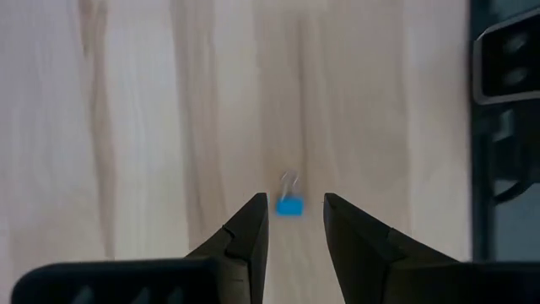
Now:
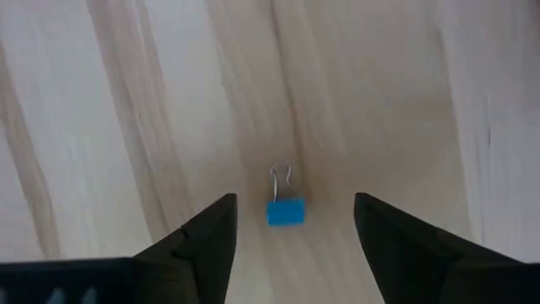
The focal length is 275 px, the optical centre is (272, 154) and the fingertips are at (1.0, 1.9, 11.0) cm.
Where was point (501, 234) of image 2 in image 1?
[427, 225]
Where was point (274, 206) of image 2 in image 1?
[282, 204]
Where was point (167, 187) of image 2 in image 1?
[206, 182]
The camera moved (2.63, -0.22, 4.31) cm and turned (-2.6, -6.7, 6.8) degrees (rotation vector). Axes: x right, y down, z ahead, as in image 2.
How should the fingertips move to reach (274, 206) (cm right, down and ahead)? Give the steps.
In image 1: (282, 204)
Lens distortion: small
With the camera's turn undone = (282, 204) rotated by (2.6, 6.7, -6.8) degrees = (319, 188)
Disparity in x = 319 - 274 = 45 px
Pixels from centre = 319 - 272 = 47 px
Depth = (focal length × move right - pixels from centre × move ahead) / disparity = (275 × 2.63 - 47 × 4.31) / 45 = (723.25 - 202.57) / 45 = 520.68 / 45 = 11.6 cm
Right of the camera = (x - centre x) × depth / focal length = (274 - 272) × 11.6 / 275 = 0.1 cm
Down from the camera = (y - centre y) × depth / focal length = (206 - 154) × 11.6 / 275 = 2.2 cm
Offset = (right, down, depth) - fingertips = (0.1, 2.2, 11.6) - (1.0, 1.9, 11.0) = (-0.9, 0.3, 0.6) cm
If I closed now, would that point be between the fingertips? maybe
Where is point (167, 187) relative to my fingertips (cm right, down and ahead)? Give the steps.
In image 1: (206, 182)
Lens distortion: small
With the camera's turn undone = (206, 182) rotated by (2.6, 6.7, -6.8) degrees = (242, 175)
Disparity in x = 242 - 167 = 75 px
Pixels from centre = 242 - 272 = -30 px
Depth = (focal length × move right - pixels from centre × move ahead) / disparity = (275 × 2.63 - (-30) × 4.31) / 75 = (723.25 - (-129.3)) / 75 = 852.55 / 75 = 11.4 cm
Right of the camera = (x - centre x) × depth / focal length = (167 - 272) × 11.4 / 275 = -4.4 cm
Down from the camera = (y - centre y) × depth / focal length = (187 - 154) × 11.4 / 275 = 1.4 cm
Offset = (right, down, depth) - fingertips = (-4.4, 1.4, 11.4) - (1.0, 1.9, 11.0) = (-5.4, -0.5, 0.4) cm
If I closed now, would that point be between the fingertips? no
